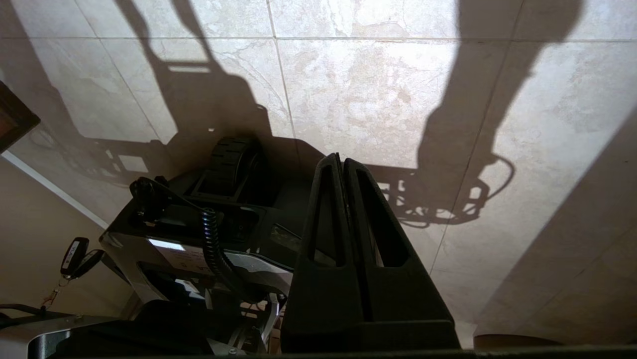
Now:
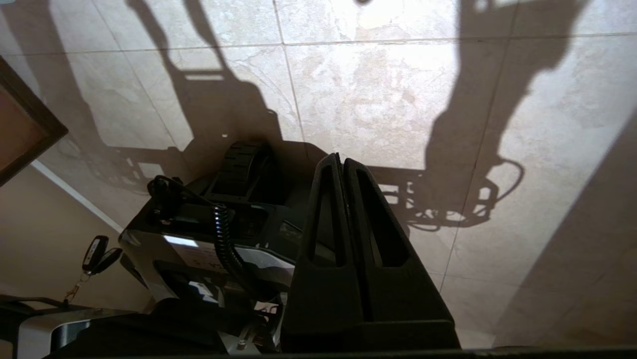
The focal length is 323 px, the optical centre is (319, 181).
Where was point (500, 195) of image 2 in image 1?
[490, 194]
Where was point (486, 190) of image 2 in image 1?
[477, 190]
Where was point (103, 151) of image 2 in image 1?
[80, 143]
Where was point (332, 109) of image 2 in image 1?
[325, 107]
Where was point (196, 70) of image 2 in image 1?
[180, 61]
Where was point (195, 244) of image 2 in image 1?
[182, 248]
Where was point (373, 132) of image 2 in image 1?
[366, 130]
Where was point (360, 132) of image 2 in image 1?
[352, 130]
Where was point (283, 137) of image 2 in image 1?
[273, 133]
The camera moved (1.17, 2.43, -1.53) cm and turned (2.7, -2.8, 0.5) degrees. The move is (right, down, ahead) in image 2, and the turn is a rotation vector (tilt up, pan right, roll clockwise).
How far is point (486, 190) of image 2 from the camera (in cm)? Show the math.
In image 1: (477, 190)
Lens distortion: small
Corrected for the turn = (477, 190) rotated by (-2.7, 2.8, -0.5) degrees = (498, 204)
Shift in y = 204 - 190 = 14 px
Pixels from centre = 204 - 181 = 23 px
Depth = (focal length · move down - pixels from centre · move ahead) / shift = (323 · 2.43 - 23 · (-1.53)) / 14 = (784.89 - (-35.19)) / 14 = 820.08 / 14 = 58.6 cm
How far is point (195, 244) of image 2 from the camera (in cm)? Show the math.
In image 1: (182, 248)
Lens distortion: small
Corrected for the turn = (182, 248) rotated by (-2.7, 2.8, -0.5) degrees = (200, 264)
Shift in y = 264 - 244 = 20 px
Pixels from centre = 264 - 181 = 83 px
Depth = (focal length · move down - pixels from centre · move ahead) / shift = (323 · 2.43 - 83 · (-1.53)) / 20 = (784.89 - (-126.99)) / 20 = 911.88 / 20 = 45.6 cm
